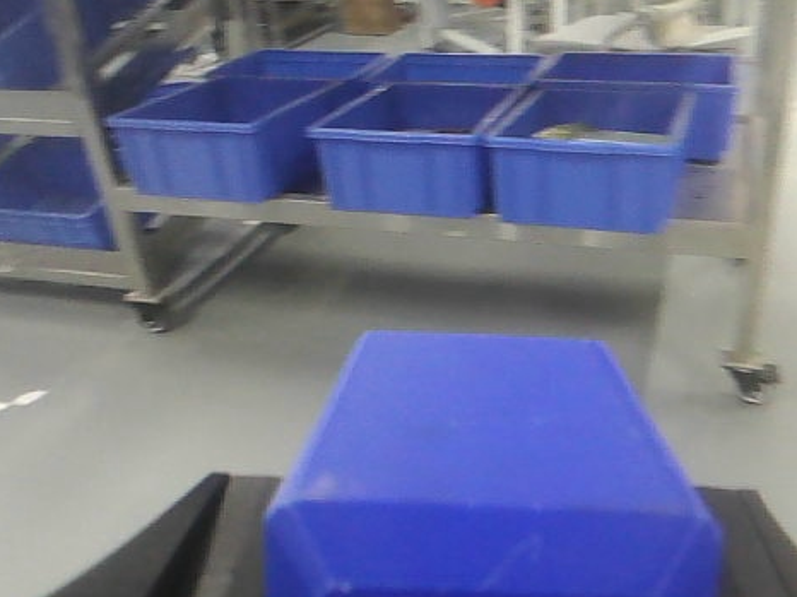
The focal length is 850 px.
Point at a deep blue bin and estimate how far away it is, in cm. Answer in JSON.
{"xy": [590, 185], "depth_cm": 165.9}
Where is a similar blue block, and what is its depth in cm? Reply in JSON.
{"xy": [493, 541], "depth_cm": 8.1}
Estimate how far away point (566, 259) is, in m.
2.425
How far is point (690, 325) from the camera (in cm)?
209.0
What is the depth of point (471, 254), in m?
2.499
